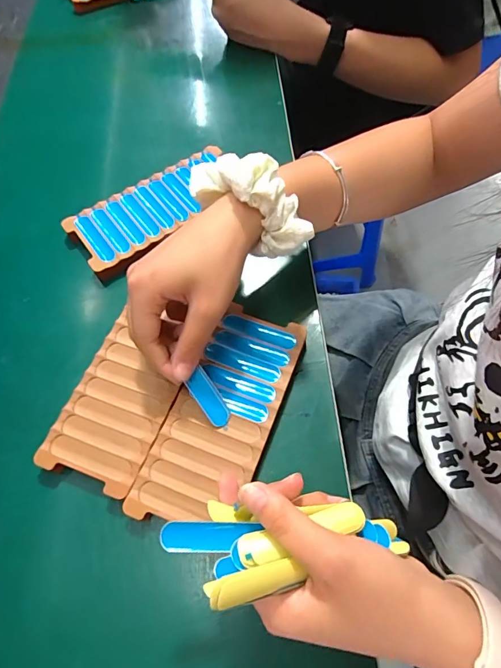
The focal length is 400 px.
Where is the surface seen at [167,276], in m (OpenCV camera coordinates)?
(-0.053, -0.036, 0.258)

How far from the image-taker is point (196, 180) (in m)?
0.297

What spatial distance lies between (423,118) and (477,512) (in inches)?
12.29

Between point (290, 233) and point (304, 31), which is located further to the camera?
point (304, 31)

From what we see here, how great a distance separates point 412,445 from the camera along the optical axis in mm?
363

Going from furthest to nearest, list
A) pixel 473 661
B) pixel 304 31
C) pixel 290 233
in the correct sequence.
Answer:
1. pixel 304 31
2. pixel 290 233
3. pixel 473 661

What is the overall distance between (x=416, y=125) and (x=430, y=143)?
22 millimetres

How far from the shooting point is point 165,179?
41.0 centimetres

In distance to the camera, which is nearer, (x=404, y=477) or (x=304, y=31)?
(x=404, y=477)

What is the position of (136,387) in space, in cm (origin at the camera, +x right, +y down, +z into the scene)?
(-8.8, 4.2, 31.2)

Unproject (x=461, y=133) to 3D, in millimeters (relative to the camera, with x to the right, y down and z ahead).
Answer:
(171, -161, 321)

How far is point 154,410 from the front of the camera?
30.4 cm

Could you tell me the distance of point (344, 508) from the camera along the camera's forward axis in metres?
0.220

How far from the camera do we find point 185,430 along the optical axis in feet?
0.973

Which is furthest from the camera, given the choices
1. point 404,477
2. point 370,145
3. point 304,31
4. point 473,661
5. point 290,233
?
point 304,31

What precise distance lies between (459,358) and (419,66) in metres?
0.425

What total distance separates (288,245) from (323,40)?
1.253ft

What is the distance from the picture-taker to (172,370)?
0.281 metres

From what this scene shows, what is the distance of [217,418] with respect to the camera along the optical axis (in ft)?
0.968

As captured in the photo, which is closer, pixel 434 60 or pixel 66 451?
pixel 66 451

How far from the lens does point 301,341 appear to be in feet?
1.063

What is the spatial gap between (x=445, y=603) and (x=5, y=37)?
0.747 meters

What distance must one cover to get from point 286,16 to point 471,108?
0.943ft
